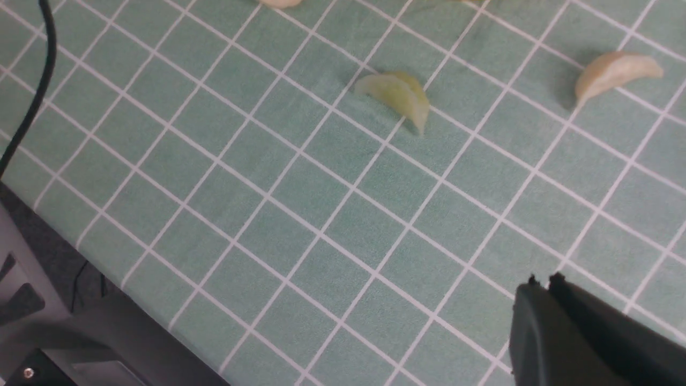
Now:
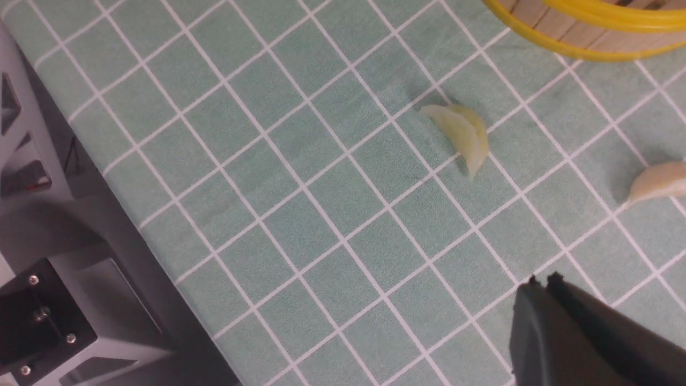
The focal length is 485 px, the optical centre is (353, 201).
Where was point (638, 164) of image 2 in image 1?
[574, 69]
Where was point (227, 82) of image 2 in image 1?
[171, 125]
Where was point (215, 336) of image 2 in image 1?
[220, 370]
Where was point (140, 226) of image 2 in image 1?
[122, 285]
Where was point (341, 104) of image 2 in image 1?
[280, 110]
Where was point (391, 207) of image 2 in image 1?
[356, 187]
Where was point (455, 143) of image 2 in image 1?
[397, 108]
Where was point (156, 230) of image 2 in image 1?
[137, 283]
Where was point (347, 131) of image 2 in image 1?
[293, 132]
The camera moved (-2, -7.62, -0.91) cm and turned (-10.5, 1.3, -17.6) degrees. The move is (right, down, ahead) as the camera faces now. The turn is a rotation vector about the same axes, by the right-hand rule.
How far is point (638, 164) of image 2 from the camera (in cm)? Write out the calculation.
Same point in image 1: (574, 69)
Lens distortion: small
With the camera's turn undone = (574, 69) rotated by (10.5, -1.3, 17.6) degrees = (617, 48)
Parallax in y = 48 - 164 = -116 px
Pixels from centre = 48 - 201 = -153 px
Depth = (focal length * move down - pixels from centre * move ahead) / parallax = (485 * (-7.62) - (-153) * (-0.91)) / (-116) = (-3695.7 - 139.23) / (-116) = -3834.93 / (-116) = 33.1 cm
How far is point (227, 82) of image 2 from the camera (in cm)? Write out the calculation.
Same point in image 1: (171, 125)
Lens distortion: small
With the camera's turn undone = (171, 125) rotated by (10.5, -1.3, 17.6) degrees = (195, -28)
Parallax in y = -28 - 82 = -110 px
Pixels from centre = -28 - 201 = -229 px
Depth = (focal length * move down - pixels from centre * move ahead) / parallax = (485 * (-7.62) - (-229) * (-0.91)) / (-110) = (-3695.7 - 208.39) / (-110) = -3904.09 / (-110) = 35.5 cm
